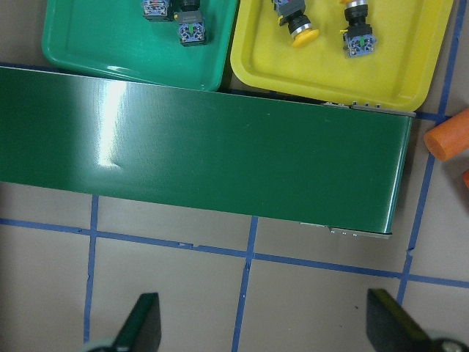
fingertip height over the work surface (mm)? 347mm
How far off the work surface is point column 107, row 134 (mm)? 69mm
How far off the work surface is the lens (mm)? 496mm
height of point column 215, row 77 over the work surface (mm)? 22mm
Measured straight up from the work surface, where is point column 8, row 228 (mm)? 0mm
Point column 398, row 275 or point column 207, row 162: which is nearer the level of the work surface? point column 398, row 275
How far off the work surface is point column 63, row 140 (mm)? 70mm
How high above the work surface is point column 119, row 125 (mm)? 69mm
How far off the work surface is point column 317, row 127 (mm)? 69mm
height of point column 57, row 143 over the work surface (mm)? 70mm
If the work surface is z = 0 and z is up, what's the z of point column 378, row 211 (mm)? 73mm
